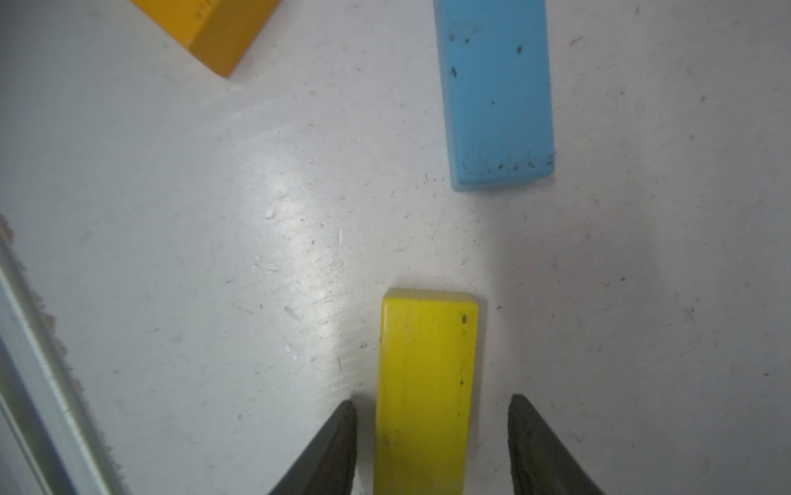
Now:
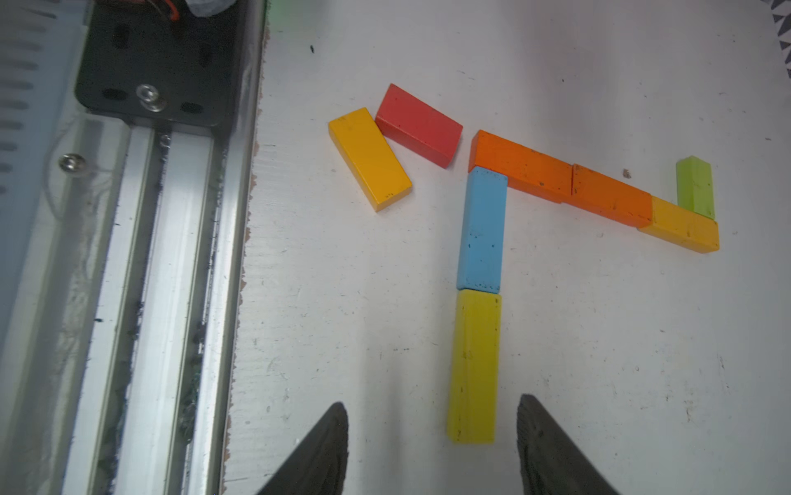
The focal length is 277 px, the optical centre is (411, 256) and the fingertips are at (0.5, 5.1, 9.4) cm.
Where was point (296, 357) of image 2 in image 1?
[196, 406]
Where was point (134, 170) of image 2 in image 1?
out of view
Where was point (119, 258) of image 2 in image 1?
out of view
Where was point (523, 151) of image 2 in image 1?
out of view
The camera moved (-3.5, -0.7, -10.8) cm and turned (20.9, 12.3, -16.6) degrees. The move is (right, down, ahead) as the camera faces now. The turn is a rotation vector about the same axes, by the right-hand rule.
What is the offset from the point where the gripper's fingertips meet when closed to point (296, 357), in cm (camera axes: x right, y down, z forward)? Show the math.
Same point in image 1: (196, 406)
Lens distortion: small
Without the rotation = (196, 406) rotated by (-20.9, -12.3, 16.6) degrees = (-114, 519)
Shift in x = -114 − 296 = -410 px
Pixels from centre = -114 − 411 = -525 px
Depth = (focal length × move right − pixels from centre × move ahead) ÷ shift = (277 × (-3.5) − (-525) × (-10.8)) ÷ (-410) = (-969.5 − 5670) ÷ (-410) = -6639.5 ÷ (-410) = 16.2 cm
Right of the camera ≈ -6.8 cm
Down from the camera ≈ 5.5 cm
From the fingertips = (right, down, depth) − fingertips = (-6.8, 5.5, 16.2) − (0.5, 5.1, 9.4) = (-7.3, 0.4, 6.8) cm
Between the fingers? no
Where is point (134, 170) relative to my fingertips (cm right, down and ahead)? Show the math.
Same point in image 1: out of view, so can't triangulate
Depth by eye ≈ 15.8 cm
Right of the camera ≈ -15.9 cm
Down from the camera ≈ -4.6 cm
From the fingertips = (right, down, depth) − fingertips = (-15.9, -4.6, 15.8) − (0.5, 5.1, 9.4) = (-16.4, -9.7, 6.4) cm
Between the fingers? no
